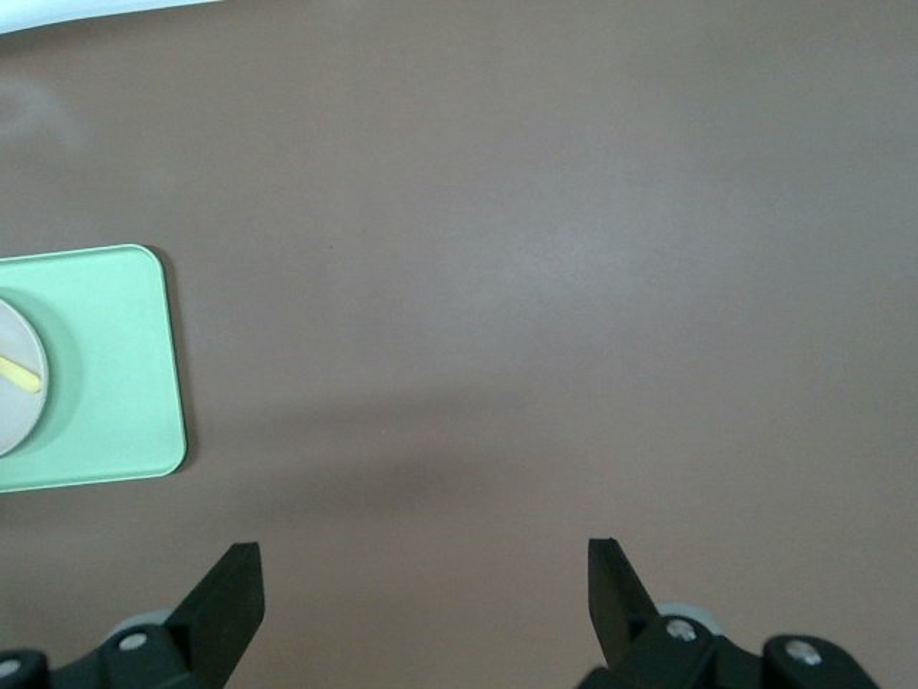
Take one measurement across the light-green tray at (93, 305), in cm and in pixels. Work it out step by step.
Actual size ~ 26.6 cm
Opposite edges: (71, 251), (94, 481)
Apparent size = sqrt((94 - 71)**2 + (481 - 251)**2) = 231 px
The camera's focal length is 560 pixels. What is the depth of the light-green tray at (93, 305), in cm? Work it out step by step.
Distance from the camera = focal length * actual size / apparent size = 560 * 26.6 / 231 = 64.5 cm
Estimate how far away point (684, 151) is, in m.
0.608
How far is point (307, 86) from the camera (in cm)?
61.5
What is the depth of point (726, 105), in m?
0.604
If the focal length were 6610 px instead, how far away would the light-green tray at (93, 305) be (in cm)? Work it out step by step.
Distance from the camera = focal length * actual size / apparent size = 6610 * 26.6 / 231 = 761.2 cm
